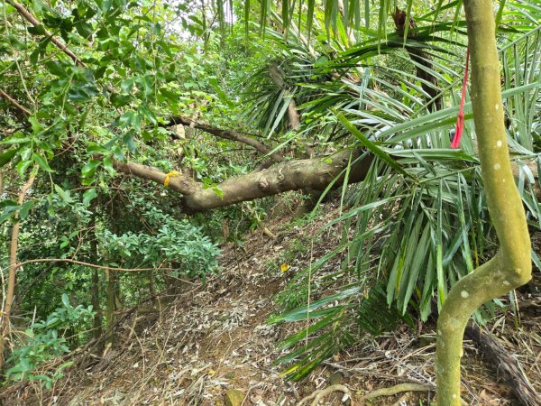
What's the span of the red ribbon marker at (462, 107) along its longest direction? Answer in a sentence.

The real-world length of the red ribbon marker at (462, 107) comes to approximately 1.0ft.

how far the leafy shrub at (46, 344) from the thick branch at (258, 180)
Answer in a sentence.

The thick branch at (258, 180) lies at a distance from the leafy shrub at (46, 344) of about 5.8ft.

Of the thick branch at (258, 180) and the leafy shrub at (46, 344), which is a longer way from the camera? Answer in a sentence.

In terms of distance to the camera, between the thick branch at (258, 180) and the leafy shrub at (46, 344) the larger belongs to the thick branch.

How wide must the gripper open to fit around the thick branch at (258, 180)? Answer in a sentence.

The thick branch at (258, 180) measures 0.6ft across.

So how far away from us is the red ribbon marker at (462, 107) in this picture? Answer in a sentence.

From where the picture was taken, the red ribbon marker at (462, 107) is about 3.9ft away.

